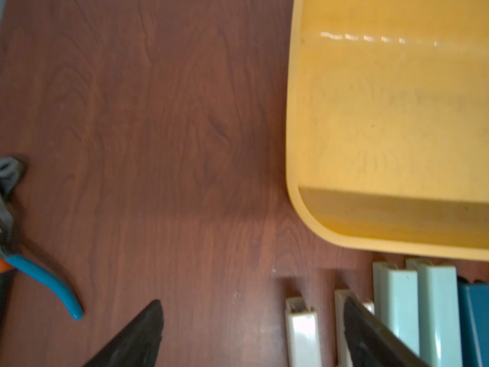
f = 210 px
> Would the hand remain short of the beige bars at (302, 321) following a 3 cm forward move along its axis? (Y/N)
Y
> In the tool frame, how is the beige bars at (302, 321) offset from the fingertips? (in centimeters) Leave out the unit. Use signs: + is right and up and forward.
+3.9, -9.0, +4.6
